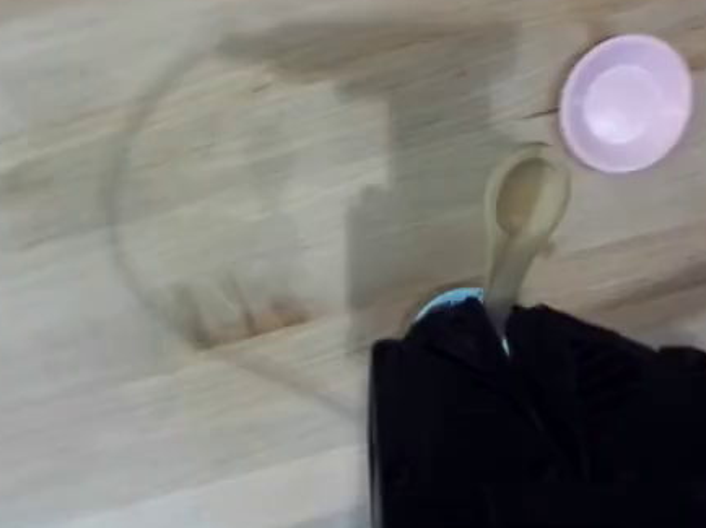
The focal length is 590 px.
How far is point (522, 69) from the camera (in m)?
0.357
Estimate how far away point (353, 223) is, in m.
0.372
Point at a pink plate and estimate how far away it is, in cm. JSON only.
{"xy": [627, 101], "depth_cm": 36.0}
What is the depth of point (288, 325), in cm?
38.4
